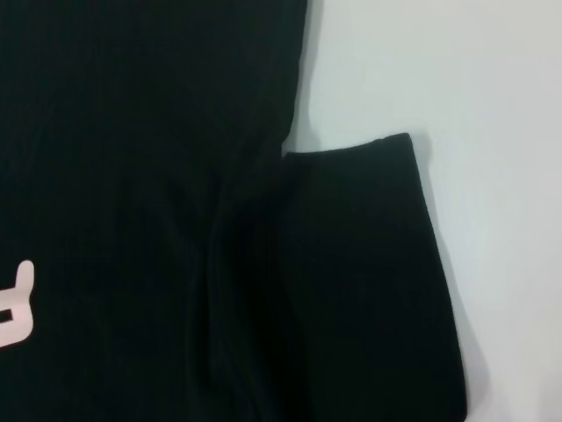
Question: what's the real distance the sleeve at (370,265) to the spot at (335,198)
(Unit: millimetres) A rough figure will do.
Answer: 37 millimeters.

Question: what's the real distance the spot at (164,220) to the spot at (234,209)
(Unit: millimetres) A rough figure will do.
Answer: 44 millimeters.

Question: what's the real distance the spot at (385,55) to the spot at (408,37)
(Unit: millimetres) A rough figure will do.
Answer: 15 millimeters.

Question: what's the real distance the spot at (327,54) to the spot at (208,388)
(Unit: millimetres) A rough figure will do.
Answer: 179 millimeters.

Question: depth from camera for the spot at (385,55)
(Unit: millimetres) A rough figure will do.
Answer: 272 millimeters.

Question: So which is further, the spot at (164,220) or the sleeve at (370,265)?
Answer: The spot at (164,220).

